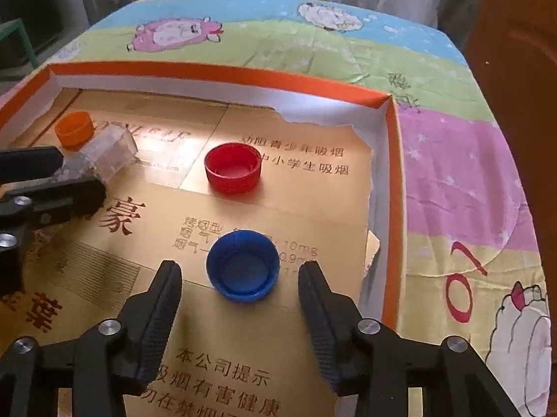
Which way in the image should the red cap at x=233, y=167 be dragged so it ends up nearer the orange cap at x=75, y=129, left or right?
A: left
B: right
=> A
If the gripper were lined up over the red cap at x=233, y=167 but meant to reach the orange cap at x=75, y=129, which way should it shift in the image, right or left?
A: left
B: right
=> A
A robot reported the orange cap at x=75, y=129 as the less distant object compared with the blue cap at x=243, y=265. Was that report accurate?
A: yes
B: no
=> B
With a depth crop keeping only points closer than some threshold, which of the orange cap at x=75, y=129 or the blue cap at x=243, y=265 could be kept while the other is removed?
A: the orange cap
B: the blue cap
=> B
